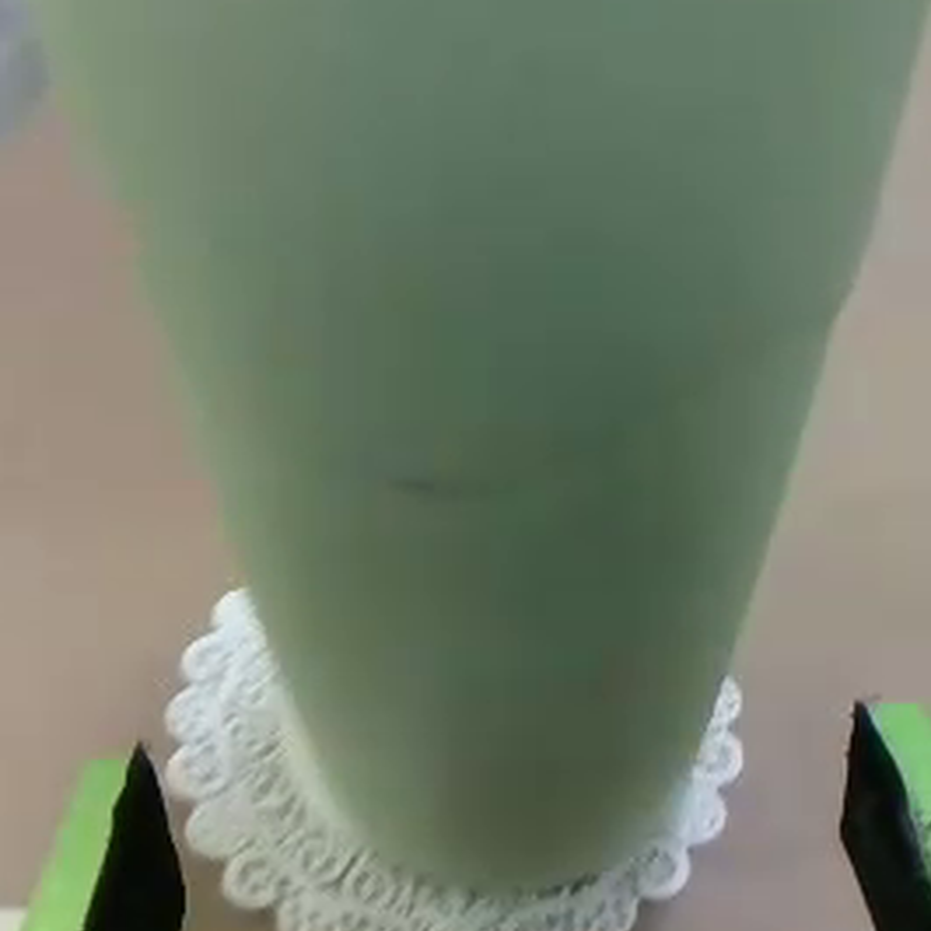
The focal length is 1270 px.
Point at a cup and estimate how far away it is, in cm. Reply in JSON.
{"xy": [477, 208], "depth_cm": 8.6}
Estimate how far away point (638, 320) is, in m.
0.096
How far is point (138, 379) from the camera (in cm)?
27.4
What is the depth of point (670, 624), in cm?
13.7
